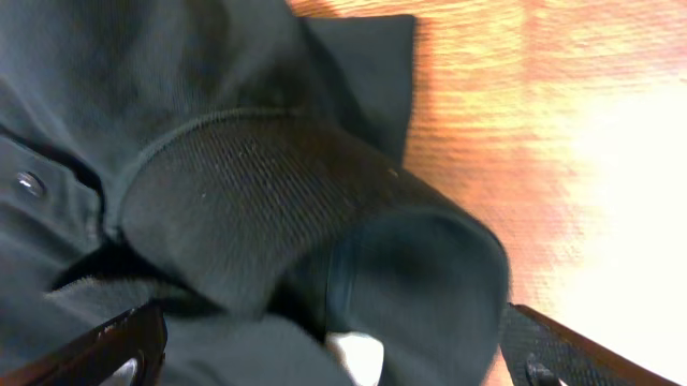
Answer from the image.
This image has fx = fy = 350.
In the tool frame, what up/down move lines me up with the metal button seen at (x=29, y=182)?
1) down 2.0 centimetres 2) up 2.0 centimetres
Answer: 2
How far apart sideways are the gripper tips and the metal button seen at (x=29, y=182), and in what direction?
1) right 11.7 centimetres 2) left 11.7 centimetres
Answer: 2
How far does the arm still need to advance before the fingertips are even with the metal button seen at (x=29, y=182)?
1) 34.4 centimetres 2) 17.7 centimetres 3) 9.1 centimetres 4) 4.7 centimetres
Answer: 4
